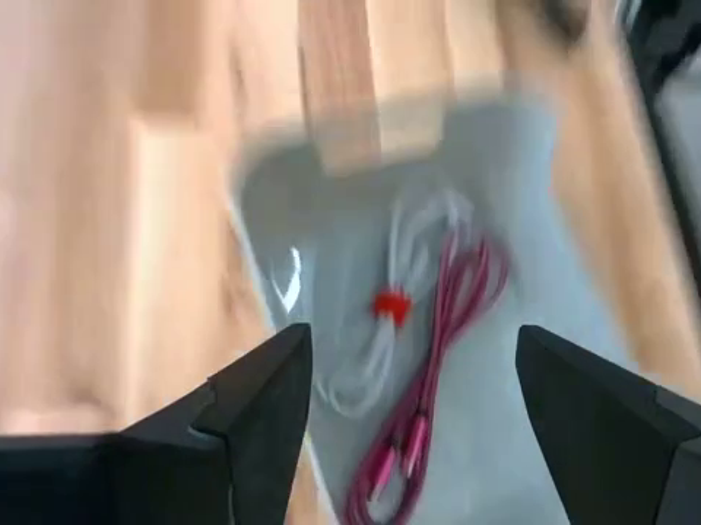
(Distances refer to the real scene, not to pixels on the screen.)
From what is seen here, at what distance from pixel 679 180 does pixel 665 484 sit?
0.982 ft

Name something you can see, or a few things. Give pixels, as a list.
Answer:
- maroon cable (428, 371)

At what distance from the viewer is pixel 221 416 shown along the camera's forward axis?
6.6cm

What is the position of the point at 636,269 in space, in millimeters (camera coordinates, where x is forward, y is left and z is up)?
(264, -167, -4)

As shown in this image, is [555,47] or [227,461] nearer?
[227,461]

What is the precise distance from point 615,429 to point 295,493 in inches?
7.04

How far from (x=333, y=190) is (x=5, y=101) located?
17.0cm

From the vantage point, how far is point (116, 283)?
0.230 meters

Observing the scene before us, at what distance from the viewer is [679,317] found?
25.8 cm

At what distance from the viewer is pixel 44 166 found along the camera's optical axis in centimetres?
24.2

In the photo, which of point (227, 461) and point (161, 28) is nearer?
point (227, 461)

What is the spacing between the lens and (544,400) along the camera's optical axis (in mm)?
90

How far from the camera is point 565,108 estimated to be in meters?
0.290

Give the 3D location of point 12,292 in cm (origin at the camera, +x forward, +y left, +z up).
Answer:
(22.4, 15.3, -1.4)

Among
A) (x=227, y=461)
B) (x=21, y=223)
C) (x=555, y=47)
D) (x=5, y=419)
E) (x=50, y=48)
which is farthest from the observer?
(x=555, y=47)

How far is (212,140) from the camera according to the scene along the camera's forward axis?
0.839 feet

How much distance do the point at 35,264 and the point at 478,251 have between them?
8.55 inches

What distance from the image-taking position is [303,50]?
0.278m
